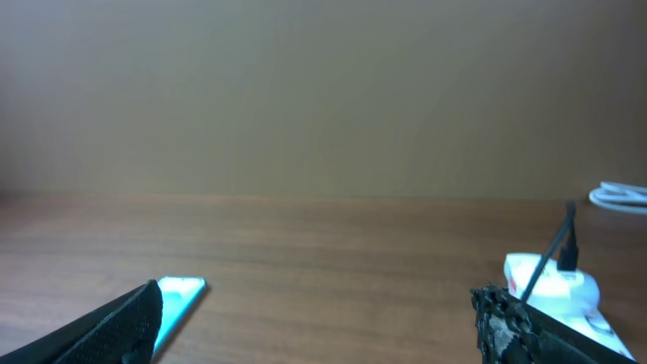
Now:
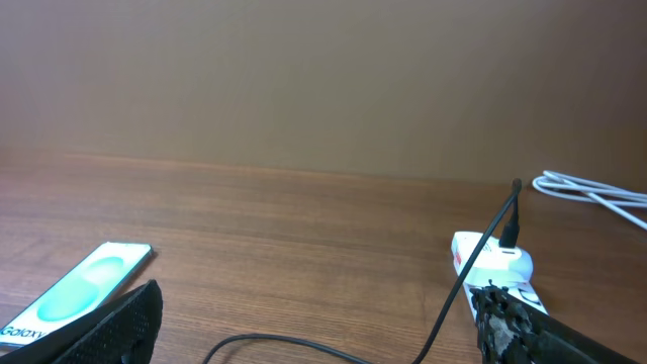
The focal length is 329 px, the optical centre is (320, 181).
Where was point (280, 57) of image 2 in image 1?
[316, 91]
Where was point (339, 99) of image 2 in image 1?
[375, 126]
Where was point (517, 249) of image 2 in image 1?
[578, 272]
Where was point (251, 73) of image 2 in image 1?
[289, 109]
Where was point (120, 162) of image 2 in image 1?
[174, 199]
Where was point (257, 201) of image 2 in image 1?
[301, 232]
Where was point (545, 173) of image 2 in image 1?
[603, 185]
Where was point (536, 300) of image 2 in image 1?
[607, 329]
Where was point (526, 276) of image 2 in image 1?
[592, 302]
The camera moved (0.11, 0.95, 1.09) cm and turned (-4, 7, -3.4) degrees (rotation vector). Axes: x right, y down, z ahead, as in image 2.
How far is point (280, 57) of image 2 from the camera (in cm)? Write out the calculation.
In image 1: (316, 91)
Lens distortion: small
Corrected for the turn = (316, 91) rotated by (4, -7, 3.4) degrees = (281, 64)
Parallax in y = 64 - 57 = 7 px, too small to triangulate
Estimated depth ≈ 56.4 cm
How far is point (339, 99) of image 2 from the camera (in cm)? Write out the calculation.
In image 1: (375, 126)
Lens distortion: small
Corrected for the turn = (375, 126) rotated by (4, -7, 3.4) degrees = (339, 105)
Parallax in y = 105 - 99 = 6 px, too small to triangulate
Estimated depth ≈ 58.2 cm
